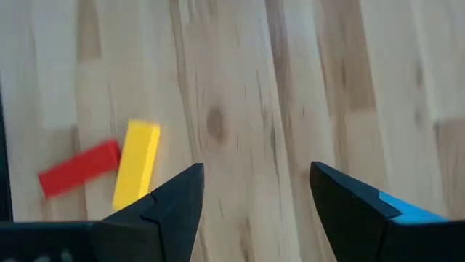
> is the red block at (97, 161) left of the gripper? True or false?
True.
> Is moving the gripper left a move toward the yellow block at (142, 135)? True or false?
True.
